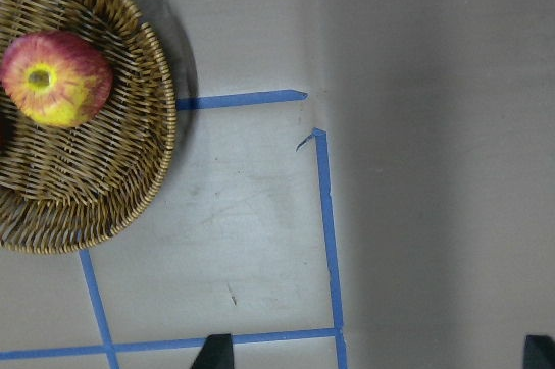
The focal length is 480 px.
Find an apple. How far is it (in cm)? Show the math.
Position in the image: (57, 80)
Edge pixels: (27, 115), (82, 39)
Apparent span = sqrt((82 - 27)^2 + (115 - 39)^2) = 94 px
True span ≈ 7.2 cm
Distance from the camera = focal length * true span / apparent span = 480 * 7.2 / 94 = 36.8 cm
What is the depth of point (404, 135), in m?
0.42
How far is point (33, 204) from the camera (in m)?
0.43
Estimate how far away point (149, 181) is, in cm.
40.7
